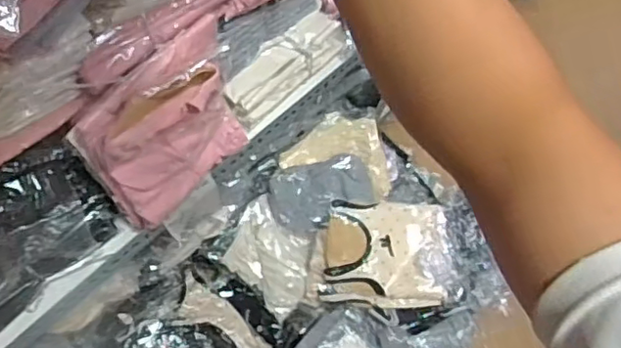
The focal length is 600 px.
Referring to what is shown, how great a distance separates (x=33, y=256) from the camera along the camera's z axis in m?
0.746

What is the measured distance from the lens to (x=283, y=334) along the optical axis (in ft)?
4.365

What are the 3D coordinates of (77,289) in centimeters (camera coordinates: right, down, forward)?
(-32.1, 16.0, 80.7)

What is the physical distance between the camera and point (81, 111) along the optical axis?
685 millimetres

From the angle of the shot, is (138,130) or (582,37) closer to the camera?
(138,130)

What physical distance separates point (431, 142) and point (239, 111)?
23.45 inches

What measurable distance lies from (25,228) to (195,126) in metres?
0.254

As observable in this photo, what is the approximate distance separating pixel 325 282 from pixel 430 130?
3.268 feet

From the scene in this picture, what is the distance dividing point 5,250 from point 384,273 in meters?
0.823

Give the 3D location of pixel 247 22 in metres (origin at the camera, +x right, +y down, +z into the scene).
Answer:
(-0.094, -0.223, 0.876)

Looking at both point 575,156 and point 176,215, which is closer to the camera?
point 575,156

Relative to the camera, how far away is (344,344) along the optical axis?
132.8 centimetres

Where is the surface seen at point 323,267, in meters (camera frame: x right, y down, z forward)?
(0.024, 0.199, 1.314)

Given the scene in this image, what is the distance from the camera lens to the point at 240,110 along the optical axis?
92.8 centimetres

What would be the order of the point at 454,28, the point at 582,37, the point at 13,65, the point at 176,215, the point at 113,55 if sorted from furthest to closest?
the point at 582,37
the point at 176,215
the point at 113,55
the point at 13,65
the point at 454,28

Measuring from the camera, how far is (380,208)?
1328mm

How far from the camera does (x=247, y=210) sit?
1.351 metres

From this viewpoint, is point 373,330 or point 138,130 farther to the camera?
point 373,330

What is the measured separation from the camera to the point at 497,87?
32.4 cm

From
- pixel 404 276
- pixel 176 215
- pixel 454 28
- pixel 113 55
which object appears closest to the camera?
pixel 454 28

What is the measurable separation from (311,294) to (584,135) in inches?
42.08

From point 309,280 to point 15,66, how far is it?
909 millimetres

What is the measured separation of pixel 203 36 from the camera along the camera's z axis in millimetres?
737
